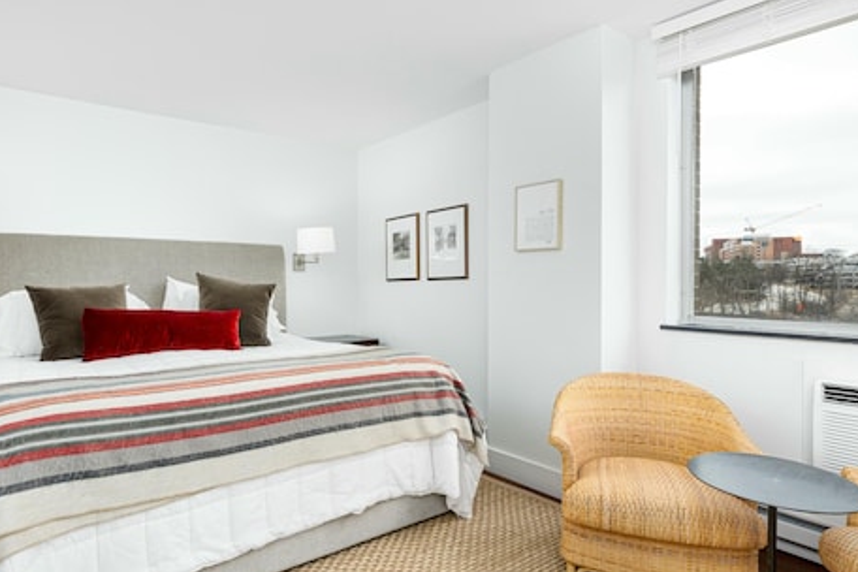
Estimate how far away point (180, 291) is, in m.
3.881
